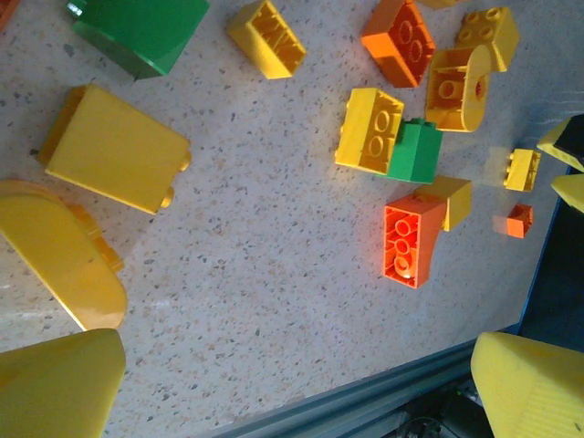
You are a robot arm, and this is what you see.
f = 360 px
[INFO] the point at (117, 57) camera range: 5.3 inches
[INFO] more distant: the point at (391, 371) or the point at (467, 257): the point at (467, 257)
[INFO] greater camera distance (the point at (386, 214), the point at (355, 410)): the point at (355, 410)
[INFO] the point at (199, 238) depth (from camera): 7.2 inches
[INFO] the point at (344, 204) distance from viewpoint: 9.8 inches
